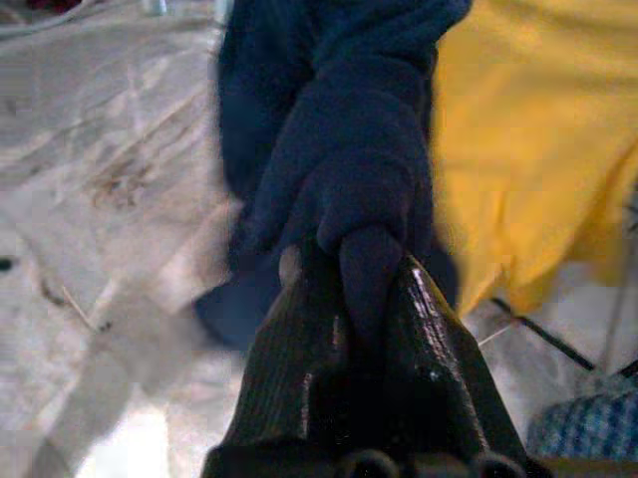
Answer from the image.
**Question:** The spot at [290, 291] and the spot at [115, 224]: which of them is farther from the lens?
A: the spot at [290, 291] B: the spot at [115, 224]
**Answer:** B

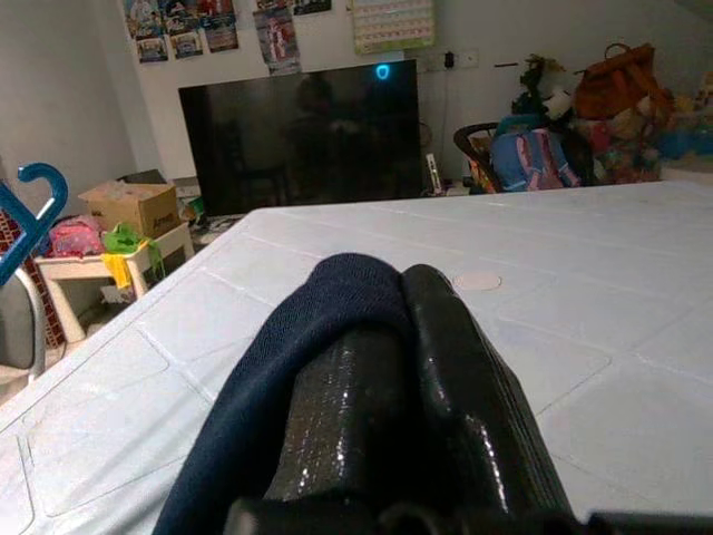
**Question:** The spot at [192, 321] and the spot at [133, 368]: which of them is farther from the lens?
A: the spot at [192, 321] B: the spot at [133, 368]
**Answer:** A

